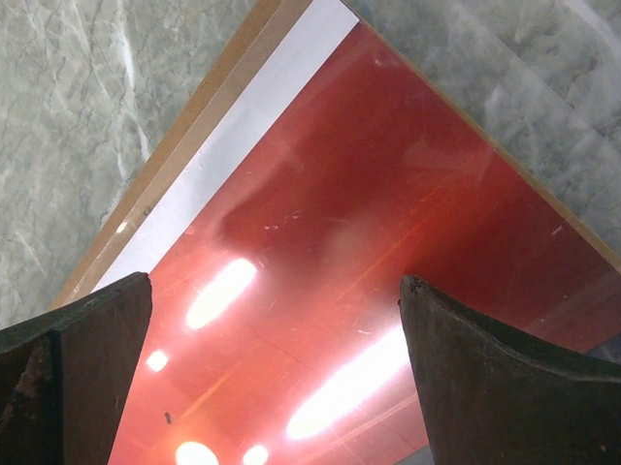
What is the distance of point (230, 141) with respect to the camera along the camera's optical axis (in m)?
0.16

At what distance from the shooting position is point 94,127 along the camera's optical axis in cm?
18.5

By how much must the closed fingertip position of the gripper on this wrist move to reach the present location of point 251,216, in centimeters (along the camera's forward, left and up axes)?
(2.0, 1.1, 2.4)

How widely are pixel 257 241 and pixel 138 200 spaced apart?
5.9cm

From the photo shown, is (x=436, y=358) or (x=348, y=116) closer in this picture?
(x=436, y=358)

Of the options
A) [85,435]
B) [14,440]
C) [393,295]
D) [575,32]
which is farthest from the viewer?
[393,295]

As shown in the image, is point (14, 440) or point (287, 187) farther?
point (287, 187)

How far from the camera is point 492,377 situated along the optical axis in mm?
82

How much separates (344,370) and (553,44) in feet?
0.45

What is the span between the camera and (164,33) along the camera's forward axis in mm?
166

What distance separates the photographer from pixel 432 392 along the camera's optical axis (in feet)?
0.38

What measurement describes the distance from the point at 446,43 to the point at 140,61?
121mm

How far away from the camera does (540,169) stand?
0.458 feet

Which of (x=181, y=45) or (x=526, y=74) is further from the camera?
(x=181, y=45)

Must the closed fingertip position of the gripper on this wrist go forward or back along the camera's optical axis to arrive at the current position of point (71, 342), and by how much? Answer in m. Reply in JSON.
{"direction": "back", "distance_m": 0.056}

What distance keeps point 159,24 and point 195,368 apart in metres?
0.15

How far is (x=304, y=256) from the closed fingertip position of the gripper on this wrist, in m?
0.02

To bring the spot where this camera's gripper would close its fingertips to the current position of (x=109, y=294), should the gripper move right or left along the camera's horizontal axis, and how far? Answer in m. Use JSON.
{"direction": "left", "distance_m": 0.043}

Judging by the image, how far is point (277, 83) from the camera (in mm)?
154

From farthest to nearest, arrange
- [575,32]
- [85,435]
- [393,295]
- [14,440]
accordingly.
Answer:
[393,295]
[575,32]
[85,435]
[14,440]

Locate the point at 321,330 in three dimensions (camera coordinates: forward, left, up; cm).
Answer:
(17.2, -0.4, -4.0)

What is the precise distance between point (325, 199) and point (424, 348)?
6.5cm

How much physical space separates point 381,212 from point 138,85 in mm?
115

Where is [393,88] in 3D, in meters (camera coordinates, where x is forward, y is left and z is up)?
(0.143, -0.028, 0.049)

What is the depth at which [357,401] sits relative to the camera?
17.6 centimetres

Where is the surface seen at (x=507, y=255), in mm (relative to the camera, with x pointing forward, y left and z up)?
(146, -67, -8)

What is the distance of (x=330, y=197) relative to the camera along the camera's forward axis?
0.16m
